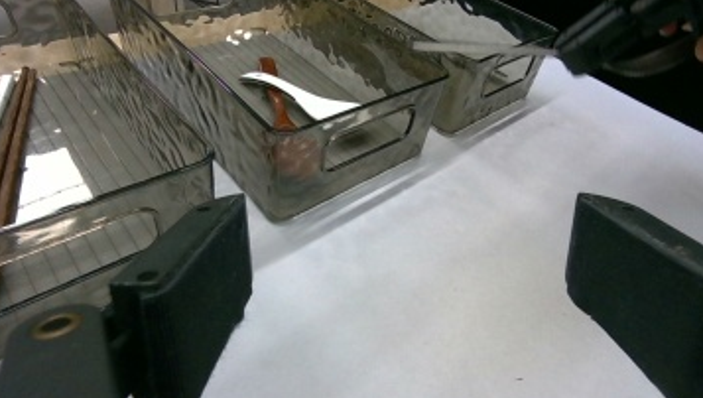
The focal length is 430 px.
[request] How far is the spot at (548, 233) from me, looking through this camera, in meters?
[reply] 0.318
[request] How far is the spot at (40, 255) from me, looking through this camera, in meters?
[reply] 0.248
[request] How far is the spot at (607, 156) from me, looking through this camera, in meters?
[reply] 0.403
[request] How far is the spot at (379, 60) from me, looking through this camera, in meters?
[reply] 0.362
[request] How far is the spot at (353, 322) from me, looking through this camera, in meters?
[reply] 0.246
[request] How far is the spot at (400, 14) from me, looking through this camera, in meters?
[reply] 0.555
